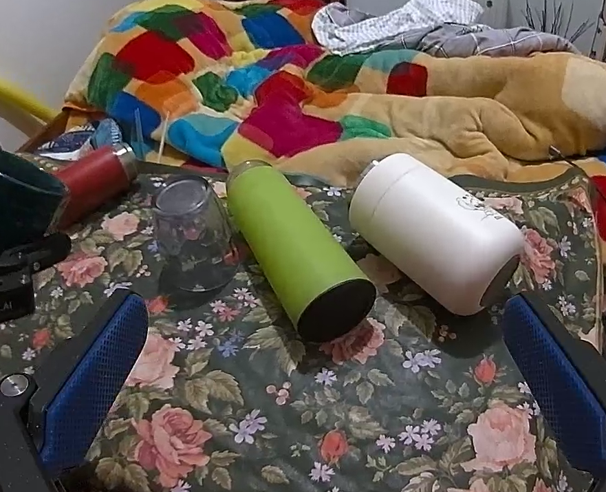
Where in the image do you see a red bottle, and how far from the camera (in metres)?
(94, 179), 0.425 metres

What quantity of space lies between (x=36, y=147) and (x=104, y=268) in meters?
0.591

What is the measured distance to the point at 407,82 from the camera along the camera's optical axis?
74.0 cm

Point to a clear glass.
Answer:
(190,234)

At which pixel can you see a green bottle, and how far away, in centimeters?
(297, 248), 31.2 centimeters

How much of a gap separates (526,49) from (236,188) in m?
0.664

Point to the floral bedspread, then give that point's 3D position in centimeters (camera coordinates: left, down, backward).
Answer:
(307,424), at (-0.2, 12.4, -27.8)

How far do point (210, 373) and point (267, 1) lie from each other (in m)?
1.111

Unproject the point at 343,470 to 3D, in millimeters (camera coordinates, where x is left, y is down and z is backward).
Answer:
(-25, 150, -253)

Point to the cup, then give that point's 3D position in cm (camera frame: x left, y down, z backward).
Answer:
(5, 204), at (15.4, -1.5, -18.0)

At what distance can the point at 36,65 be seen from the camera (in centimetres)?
128.6

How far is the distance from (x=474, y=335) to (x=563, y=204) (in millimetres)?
245

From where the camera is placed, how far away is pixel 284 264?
0.312m

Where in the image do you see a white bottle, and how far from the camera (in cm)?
(435, 234), 29.2 cm

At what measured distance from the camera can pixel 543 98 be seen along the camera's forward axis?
57.0cm

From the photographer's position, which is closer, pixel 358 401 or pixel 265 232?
pixel 358 401

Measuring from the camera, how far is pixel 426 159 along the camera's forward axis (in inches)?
24.55

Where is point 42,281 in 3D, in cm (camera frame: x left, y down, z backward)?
(26.7, 4.7, -38.1)

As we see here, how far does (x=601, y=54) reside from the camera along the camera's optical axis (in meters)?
1.466

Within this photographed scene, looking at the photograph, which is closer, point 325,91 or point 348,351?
point 348,351

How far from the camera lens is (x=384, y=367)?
0.302m

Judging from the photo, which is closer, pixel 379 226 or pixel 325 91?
pixel 379 226

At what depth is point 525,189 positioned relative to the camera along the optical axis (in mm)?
516
